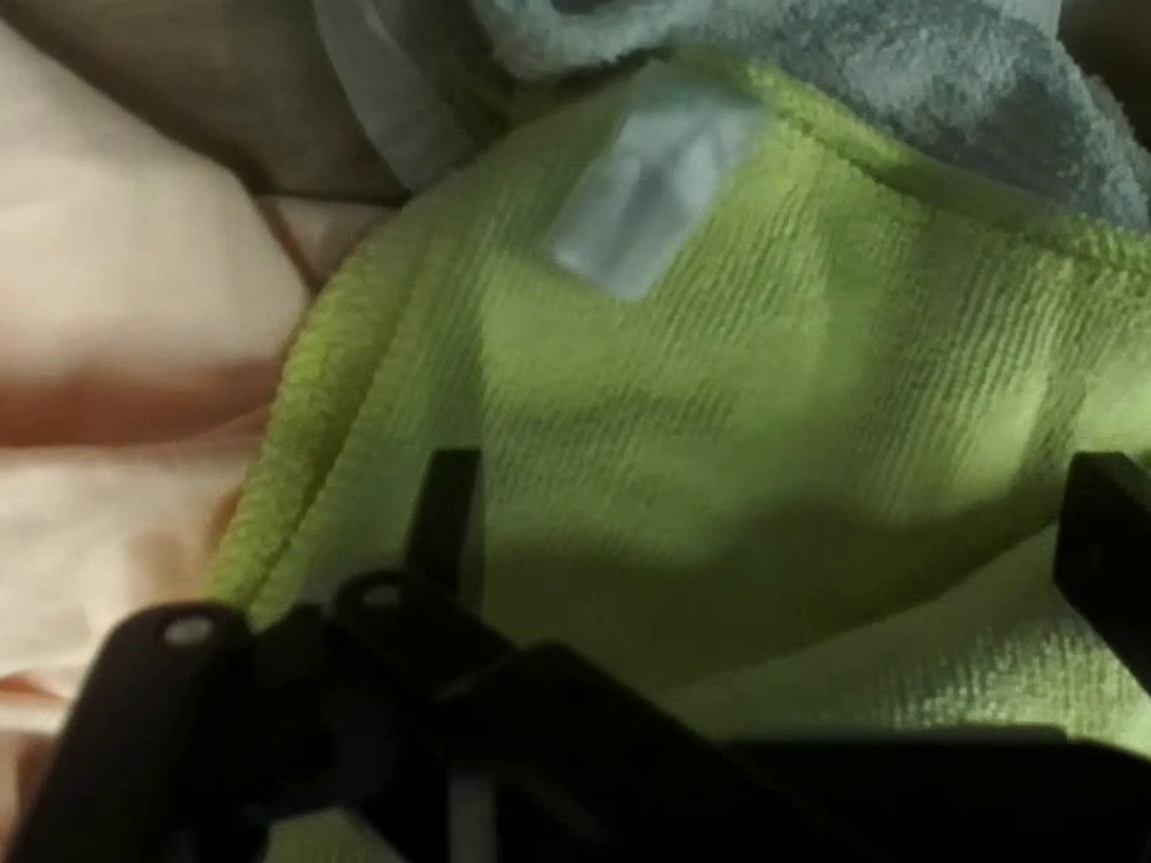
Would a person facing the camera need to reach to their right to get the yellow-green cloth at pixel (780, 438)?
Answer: no
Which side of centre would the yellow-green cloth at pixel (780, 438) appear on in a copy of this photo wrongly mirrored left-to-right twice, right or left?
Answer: right
